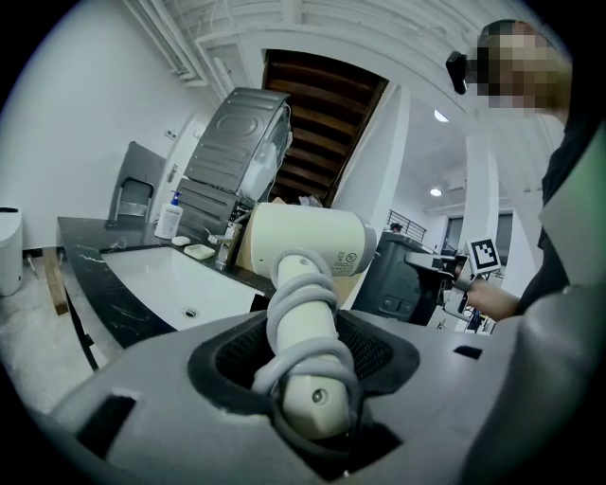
What's the distance to pixel (x=211, y=258) from the camera position in millimeters?
529 mm
distance from camera to pixel (x=224, y=163) in millimeters?
800 mm
Along the viewing direction, how far away is pixel (x=380, y=134) in millimeters?
1041 mm
Depth to pixel (x=299, y=186), please. Give it in millimeters.
2346 mm
Tell me the distance from the viewpoint to pixel (x=270, y=338). Give it in millimeters.
89 mm
